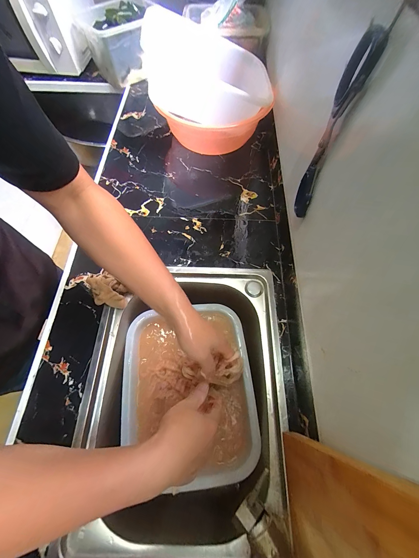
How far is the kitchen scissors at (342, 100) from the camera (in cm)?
28.1
